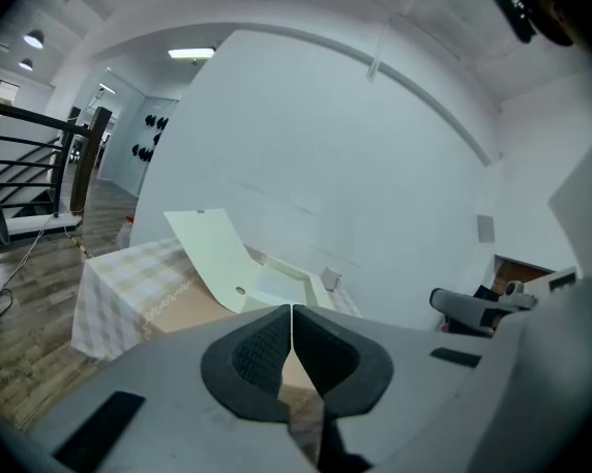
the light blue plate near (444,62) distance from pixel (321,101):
not in frame
sensor-to-pixel (214,161) distance:
70.6 centimetres
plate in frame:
no
Euclidean distance the lid near (217,253) to pixel (278,300):
22.0 centimetres
